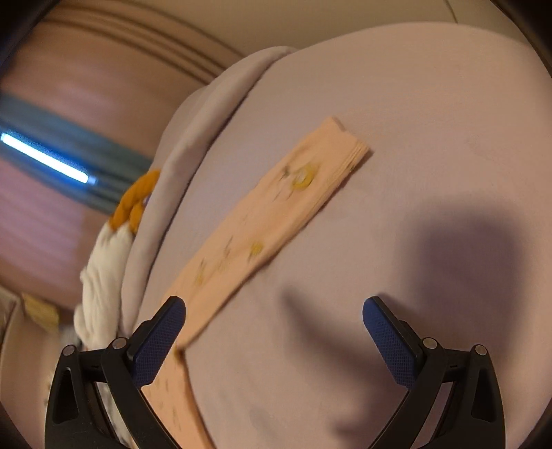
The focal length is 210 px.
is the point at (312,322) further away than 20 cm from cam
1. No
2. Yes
1. No
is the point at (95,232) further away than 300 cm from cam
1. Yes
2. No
2. No
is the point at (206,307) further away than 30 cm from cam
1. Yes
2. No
2. No
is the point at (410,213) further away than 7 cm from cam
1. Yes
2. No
1. Yes
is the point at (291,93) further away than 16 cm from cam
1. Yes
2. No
1. Yes
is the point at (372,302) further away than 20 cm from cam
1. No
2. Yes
1. No
